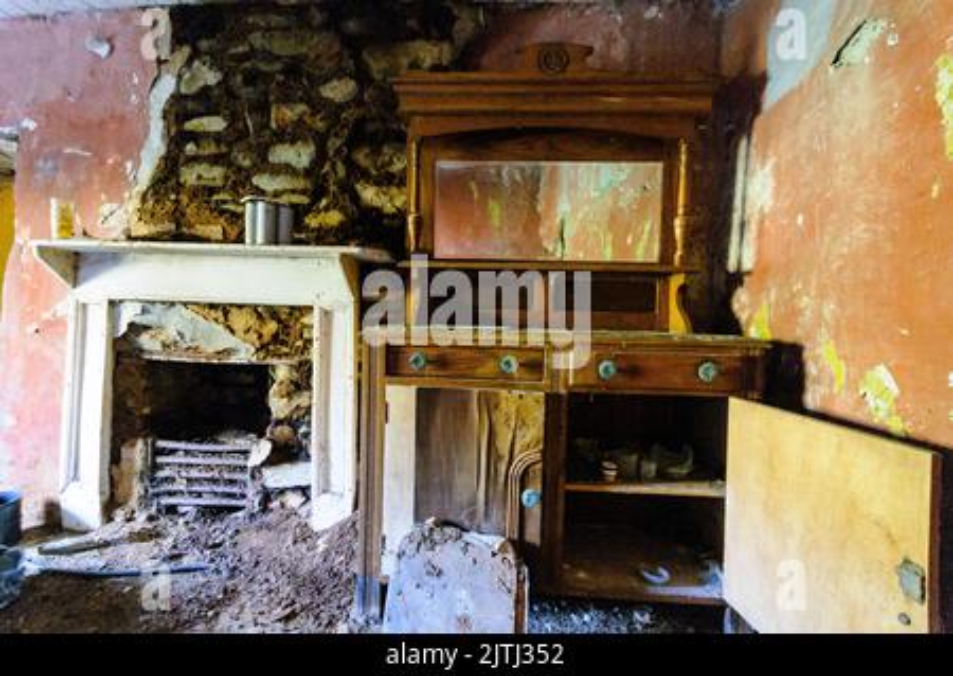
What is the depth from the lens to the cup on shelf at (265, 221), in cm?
166.6
